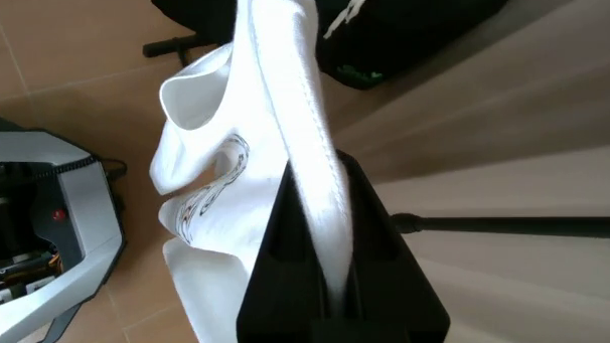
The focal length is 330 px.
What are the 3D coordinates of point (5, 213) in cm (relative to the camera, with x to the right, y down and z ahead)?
(-72.7, 10.3, 75.2)

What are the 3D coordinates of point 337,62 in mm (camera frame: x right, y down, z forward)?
(68, -224, 666)

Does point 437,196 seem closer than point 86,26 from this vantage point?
Yes

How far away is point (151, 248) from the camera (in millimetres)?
1081

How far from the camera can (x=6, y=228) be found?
75.4 centimetres

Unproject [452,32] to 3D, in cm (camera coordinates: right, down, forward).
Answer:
(22.9, -21.6, 50.2)

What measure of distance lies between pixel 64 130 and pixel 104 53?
29.0 cm

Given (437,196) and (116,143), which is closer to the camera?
(437,196)

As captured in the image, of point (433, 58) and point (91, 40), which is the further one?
point (91, 40)

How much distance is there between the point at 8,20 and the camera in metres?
0.962

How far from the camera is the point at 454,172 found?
640 mm

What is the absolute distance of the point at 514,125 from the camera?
502 millimetres

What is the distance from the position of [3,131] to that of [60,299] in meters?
0.435

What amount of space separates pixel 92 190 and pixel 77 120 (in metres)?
0.348

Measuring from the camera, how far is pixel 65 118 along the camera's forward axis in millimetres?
998

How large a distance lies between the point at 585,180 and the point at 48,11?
4.719 ft

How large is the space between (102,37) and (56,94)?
24.3cm

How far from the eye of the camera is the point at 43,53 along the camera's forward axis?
0.990 meters

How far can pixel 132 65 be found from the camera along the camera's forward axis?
3.613ft

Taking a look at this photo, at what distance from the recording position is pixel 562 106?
0.435 m

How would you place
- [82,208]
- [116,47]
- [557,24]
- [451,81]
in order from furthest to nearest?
[116,47]
[82,208]
[451,81]
[557,24]

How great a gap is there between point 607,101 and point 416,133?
1.104ft

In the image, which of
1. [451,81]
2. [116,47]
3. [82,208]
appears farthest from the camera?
[116,47]
